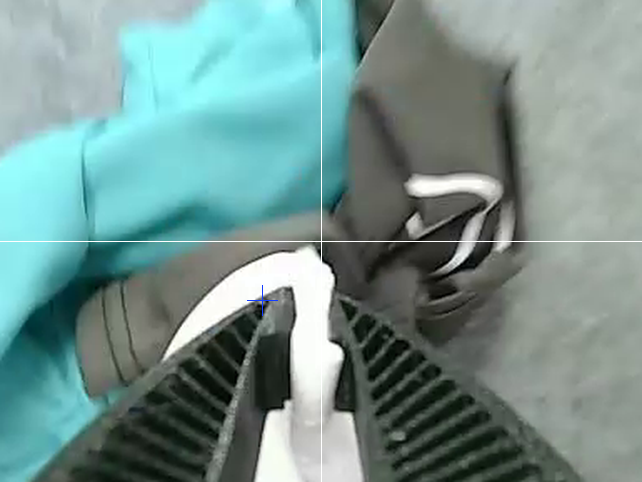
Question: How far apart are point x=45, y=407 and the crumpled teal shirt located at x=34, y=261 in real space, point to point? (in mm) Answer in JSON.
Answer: {"result_mm": 56}

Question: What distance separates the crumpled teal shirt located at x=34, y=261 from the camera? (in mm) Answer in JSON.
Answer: {"result_mm": 263}

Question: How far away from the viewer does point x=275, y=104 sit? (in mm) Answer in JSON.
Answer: {"result_mm": 284}

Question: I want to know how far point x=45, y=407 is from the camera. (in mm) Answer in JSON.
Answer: {"result_mm": 282}

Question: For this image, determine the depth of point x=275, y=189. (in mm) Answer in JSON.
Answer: {"result_mm": 286}

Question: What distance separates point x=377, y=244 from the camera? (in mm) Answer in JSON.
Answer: {"result_mm": 287}

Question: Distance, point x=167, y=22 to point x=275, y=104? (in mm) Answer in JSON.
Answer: {"result_mm": 97}

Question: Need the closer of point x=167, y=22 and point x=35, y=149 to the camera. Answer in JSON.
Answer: {"result": "point x=35, y=149"}

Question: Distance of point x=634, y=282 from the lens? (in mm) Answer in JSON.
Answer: {"result_mm": 356}

